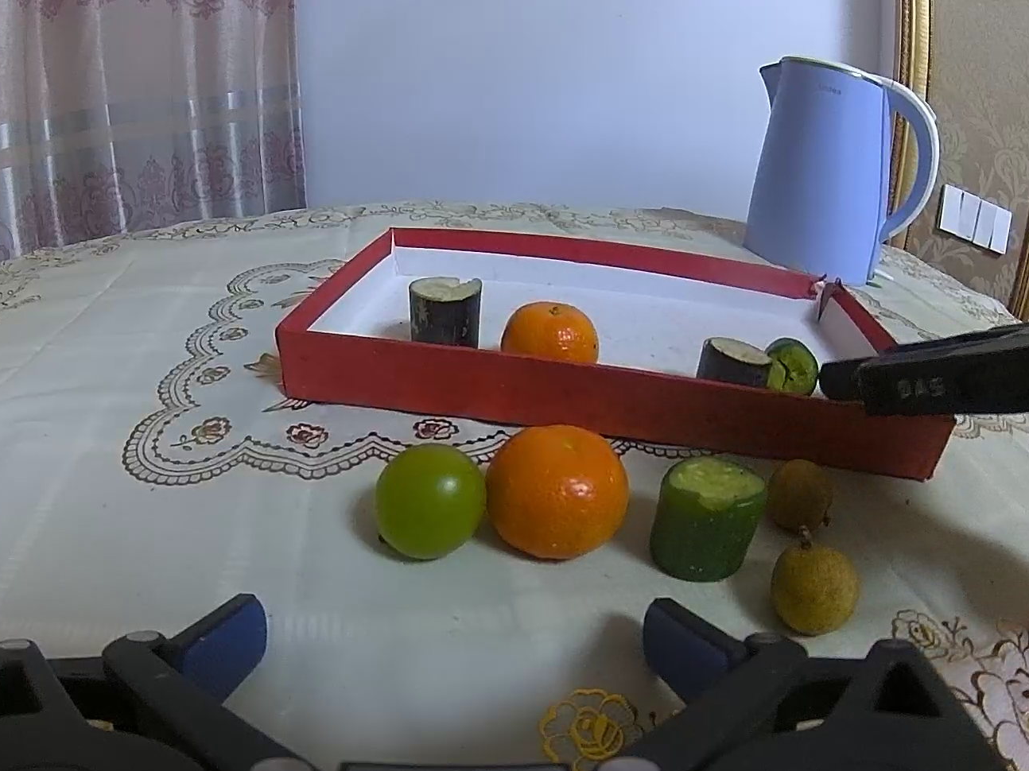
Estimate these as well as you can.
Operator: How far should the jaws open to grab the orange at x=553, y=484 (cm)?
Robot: 4.2 centimeters.
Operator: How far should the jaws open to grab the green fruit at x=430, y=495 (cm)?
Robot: 3.2 centimeters.
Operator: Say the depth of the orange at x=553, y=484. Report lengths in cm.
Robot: 16.8 centimeters.
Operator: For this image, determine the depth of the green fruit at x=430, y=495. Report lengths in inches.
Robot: 6.5 inches.
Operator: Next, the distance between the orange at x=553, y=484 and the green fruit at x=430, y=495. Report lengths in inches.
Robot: 1.4 inches.
